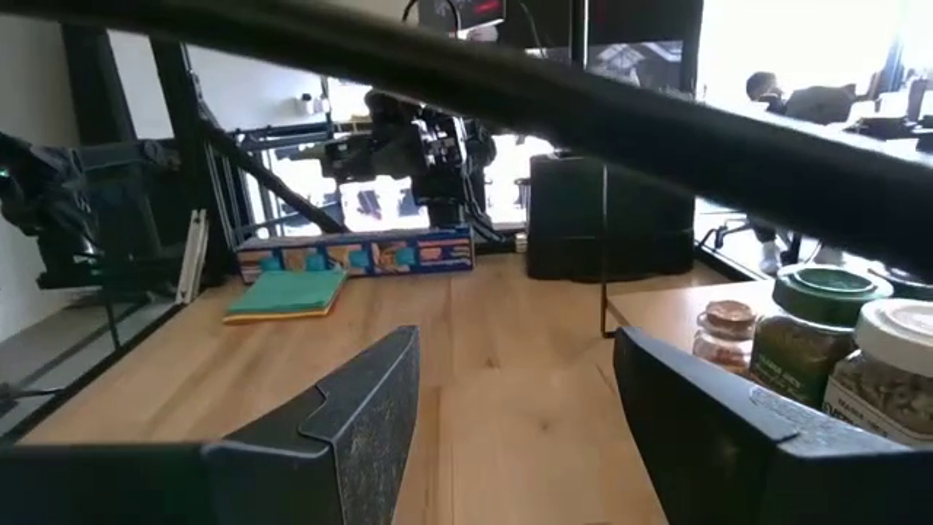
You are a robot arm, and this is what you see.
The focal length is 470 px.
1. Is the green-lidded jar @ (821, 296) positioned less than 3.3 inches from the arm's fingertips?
Nope
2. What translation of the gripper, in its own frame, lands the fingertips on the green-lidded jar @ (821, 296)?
Right by 5.6 inches; down by 1.2 inches; forward by 3.7 inches
